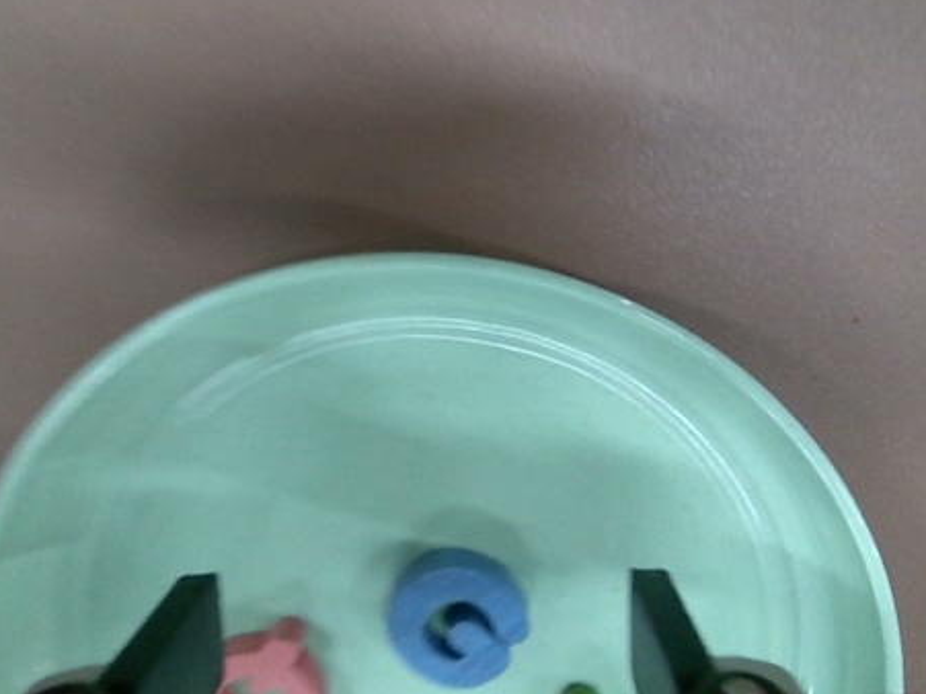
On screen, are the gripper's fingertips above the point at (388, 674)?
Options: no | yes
yes
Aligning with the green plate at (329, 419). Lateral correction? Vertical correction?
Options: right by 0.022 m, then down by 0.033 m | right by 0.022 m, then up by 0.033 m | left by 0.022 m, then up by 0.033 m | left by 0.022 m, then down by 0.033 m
left by 0.022 m, then up by 0.033 m
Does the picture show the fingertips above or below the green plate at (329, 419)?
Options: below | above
below
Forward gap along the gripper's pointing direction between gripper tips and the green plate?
0.016 m.
